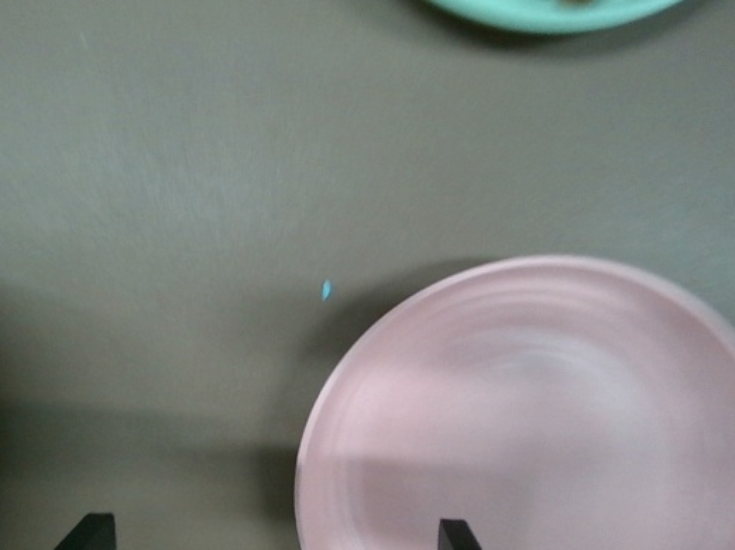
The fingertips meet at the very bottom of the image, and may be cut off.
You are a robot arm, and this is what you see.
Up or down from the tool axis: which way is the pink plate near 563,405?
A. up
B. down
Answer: A
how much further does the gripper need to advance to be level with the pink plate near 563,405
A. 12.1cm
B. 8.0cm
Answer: B
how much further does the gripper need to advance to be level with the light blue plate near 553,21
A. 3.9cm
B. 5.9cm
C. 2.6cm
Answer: B
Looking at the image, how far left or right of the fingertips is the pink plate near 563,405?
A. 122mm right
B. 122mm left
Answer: A
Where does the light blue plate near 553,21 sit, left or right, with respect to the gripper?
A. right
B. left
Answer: A
